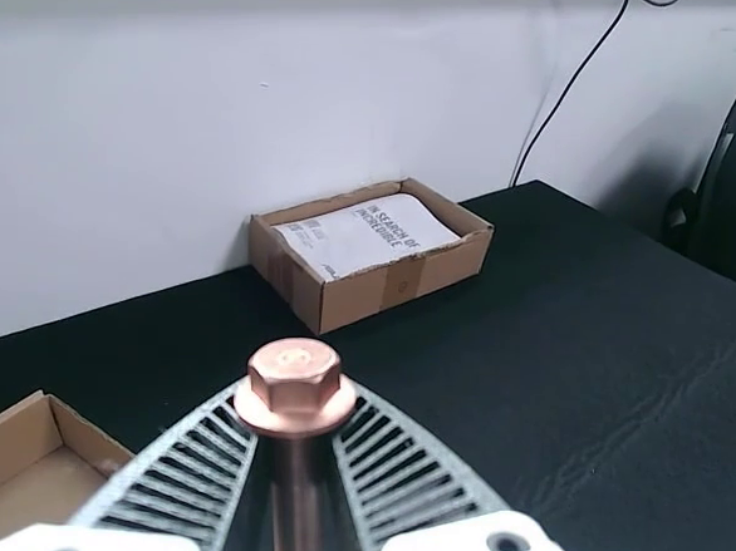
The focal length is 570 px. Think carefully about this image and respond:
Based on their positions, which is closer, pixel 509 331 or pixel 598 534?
pixel 598 534

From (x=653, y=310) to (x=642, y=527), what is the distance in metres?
0.300

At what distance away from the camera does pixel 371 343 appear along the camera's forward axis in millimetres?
526

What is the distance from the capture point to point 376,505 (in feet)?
0.272

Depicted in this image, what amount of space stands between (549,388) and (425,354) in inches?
4.43

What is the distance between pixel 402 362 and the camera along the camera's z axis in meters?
0.513

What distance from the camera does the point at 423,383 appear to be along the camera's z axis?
496mm

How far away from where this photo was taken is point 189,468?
0.090 metres

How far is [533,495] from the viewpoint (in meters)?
0.424

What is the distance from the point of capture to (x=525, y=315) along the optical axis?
60.3 cm

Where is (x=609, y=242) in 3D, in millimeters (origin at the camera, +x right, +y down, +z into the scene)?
(321, -43, 775)

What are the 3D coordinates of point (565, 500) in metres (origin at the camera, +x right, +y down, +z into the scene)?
(0.144, 0.164, 0.424)

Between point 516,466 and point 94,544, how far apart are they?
1.356 ft

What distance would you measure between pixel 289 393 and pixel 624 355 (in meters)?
0.544

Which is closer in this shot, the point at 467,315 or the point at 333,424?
the point at 333,424

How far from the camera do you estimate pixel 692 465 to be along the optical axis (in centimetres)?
46.3

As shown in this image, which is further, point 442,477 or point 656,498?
point 656,498

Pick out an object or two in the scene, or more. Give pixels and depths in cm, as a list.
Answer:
- copper bolt (294, 379): 9.9 cm
